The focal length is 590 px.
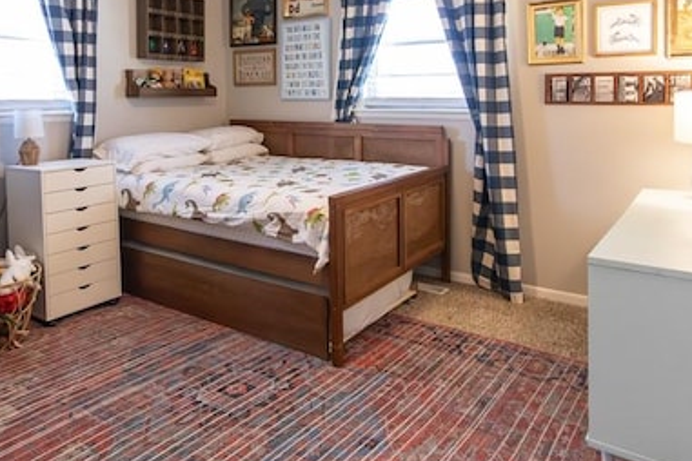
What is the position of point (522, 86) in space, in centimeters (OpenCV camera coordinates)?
(105, -88, 364)

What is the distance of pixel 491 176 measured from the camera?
366 cm

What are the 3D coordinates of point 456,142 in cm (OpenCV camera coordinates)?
(70, -58, 388)

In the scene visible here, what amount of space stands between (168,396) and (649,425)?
1700 millimetres

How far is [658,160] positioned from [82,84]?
337 cm

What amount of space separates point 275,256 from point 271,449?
0.99m

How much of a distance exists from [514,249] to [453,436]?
1645 millimetres

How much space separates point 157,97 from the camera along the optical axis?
410 cm

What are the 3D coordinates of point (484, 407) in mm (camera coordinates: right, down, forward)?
(530, 689, 2492)

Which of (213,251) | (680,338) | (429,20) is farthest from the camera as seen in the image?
(429,20)

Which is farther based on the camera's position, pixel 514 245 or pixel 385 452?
pixel 514 245

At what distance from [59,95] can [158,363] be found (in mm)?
1929

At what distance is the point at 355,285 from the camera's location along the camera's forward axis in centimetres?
284

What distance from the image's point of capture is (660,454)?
182 cm

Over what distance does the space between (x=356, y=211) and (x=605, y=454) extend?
1.36 meters

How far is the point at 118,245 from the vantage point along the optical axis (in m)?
3.45

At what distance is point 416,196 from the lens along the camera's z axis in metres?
3.47

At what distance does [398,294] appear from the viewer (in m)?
3.52

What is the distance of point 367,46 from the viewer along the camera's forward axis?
3.94 m

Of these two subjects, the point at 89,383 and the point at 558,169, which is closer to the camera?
the point at 89,383

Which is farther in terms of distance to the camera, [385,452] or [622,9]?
[622,9]

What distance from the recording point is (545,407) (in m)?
2.51

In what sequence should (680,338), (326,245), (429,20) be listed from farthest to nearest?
(429,20) → (326,245) → (680,338)
